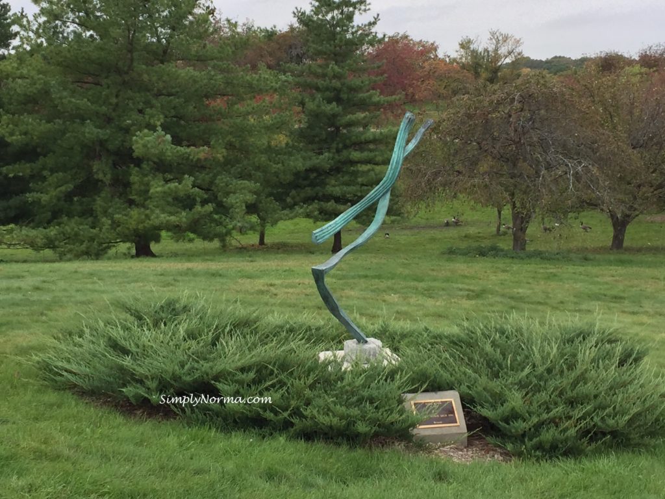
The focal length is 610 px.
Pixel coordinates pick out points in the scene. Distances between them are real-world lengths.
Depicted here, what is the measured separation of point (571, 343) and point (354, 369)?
1999 mm

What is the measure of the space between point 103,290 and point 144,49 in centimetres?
870

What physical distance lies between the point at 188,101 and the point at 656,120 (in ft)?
43.4

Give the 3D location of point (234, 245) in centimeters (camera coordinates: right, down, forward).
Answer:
(-343, -15, 2148)

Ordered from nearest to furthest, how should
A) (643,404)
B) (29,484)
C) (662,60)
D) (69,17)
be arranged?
(29,484)
(643,404)
(69,17)
(662,60)

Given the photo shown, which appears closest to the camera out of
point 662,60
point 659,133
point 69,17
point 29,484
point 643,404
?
point 29,484

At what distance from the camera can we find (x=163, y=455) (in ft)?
10.2

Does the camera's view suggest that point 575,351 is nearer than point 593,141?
Yes

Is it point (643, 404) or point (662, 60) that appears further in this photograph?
point (662, 60)

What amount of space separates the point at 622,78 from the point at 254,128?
12.0 meters

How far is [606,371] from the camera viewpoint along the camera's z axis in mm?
4387

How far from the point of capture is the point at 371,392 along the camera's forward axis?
380 centimetres

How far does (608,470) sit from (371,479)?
52.7 inches

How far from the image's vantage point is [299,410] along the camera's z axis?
3.75 meters

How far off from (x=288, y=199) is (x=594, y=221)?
53.0ft

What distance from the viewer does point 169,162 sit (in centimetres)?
1566

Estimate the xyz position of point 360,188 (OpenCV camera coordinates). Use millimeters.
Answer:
(777, -1709, 17250)

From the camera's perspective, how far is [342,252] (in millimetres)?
4469

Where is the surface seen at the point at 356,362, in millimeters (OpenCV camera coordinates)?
(165, 764, 4156)

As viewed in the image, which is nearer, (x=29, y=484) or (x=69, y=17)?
(x=29, y=484)

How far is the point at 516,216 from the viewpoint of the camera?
55.3 feet

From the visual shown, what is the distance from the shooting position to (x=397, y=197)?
17750 millimetres

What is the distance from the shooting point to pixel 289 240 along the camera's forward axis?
23297 mm
